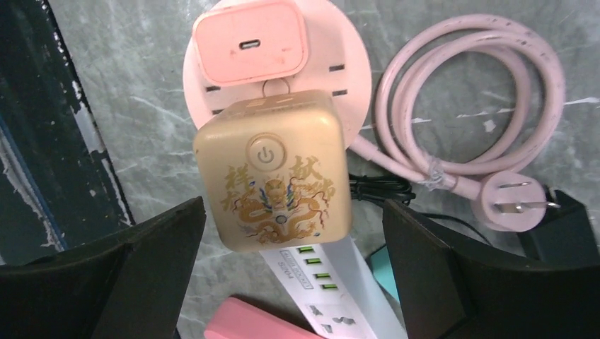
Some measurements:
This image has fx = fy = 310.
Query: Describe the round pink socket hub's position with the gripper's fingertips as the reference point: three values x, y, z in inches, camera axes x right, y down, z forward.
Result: (0.8, -2.7, 0.3)
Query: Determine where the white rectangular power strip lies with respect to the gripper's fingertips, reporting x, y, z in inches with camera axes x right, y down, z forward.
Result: (0.6, 1.7, 1.5)
